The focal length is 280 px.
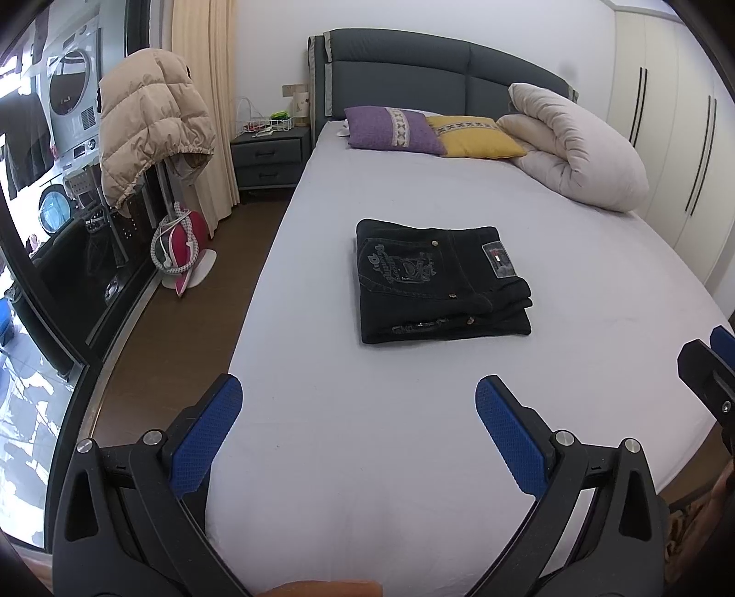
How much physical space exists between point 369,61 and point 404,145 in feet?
3.110

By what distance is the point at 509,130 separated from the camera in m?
1.092

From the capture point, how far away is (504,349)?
0.904 ft

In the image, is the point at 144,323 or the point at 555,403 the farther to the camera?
the point at 144,323

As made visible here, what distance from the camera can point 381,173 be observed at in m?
0.710

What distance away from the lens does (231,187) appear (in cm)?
170.0

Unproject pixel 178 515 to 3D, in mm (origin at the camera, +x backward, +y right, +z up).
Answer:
(-39, -39, -45)

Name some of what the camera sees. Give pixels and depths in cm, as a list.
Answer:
- white bed sheet (367, 481): 18.6 cm

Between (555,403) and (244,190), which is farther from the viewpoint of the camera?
(244,190)

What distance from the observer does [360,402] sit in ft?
0.766

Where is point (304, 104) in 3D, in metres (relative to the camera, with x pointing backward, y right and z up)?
(-1.595, -0.379, 1.369)

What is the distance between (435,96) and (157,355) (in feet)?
7.051

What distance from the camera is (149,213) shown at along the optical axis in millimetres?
1268

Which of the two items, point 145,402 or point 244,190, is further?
point 244,190

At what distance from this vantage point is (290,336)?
0.287 m

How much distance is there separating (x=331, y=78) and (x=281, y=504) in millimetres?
2038

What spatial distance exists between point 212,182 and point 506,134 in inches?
64.00

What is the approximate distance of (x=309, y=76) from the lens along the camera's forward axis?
1495 mm
